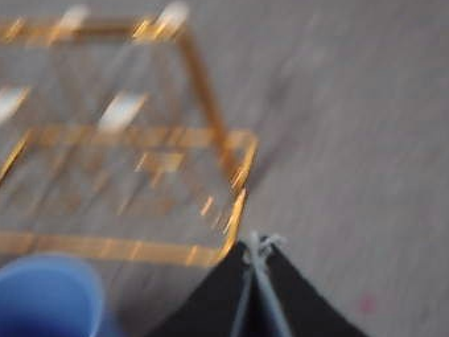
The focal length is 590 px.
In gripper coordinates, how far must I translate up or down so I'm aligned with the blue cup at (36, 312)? 15.8 cm down
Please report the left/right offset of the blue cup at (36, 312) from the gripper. 13.6 cm left
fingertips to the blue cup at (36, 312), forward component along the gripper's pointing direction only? 18.7 cm
